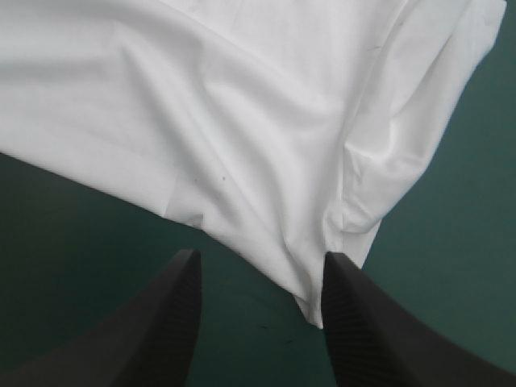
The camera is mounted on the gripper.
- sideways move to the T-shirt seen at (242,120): left 0.013 metres
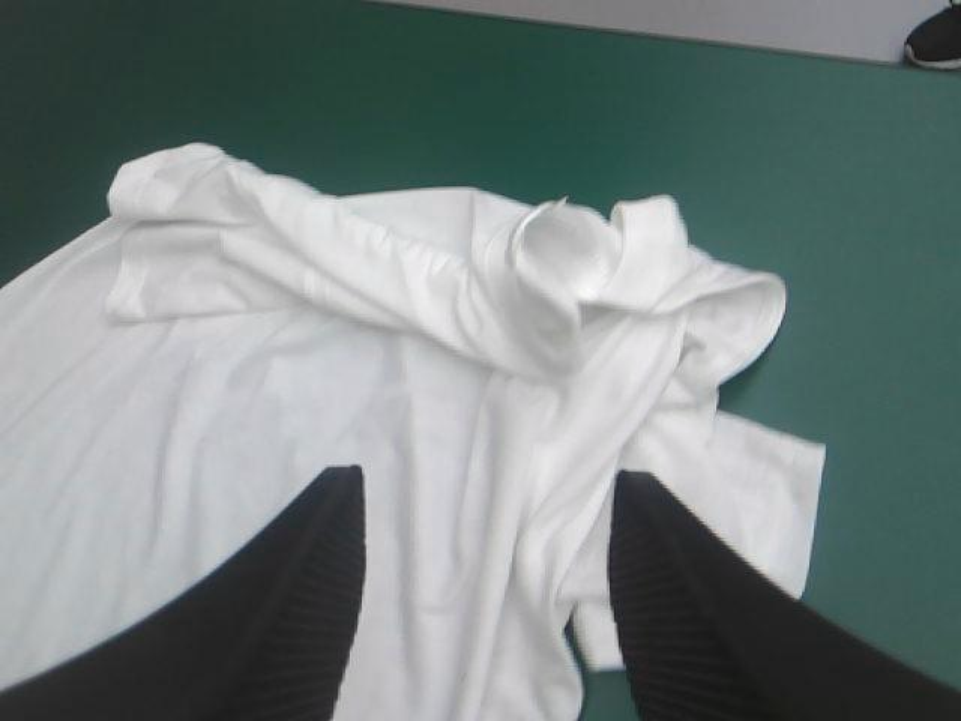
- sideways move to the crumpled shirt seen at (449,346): left 0.020 metres
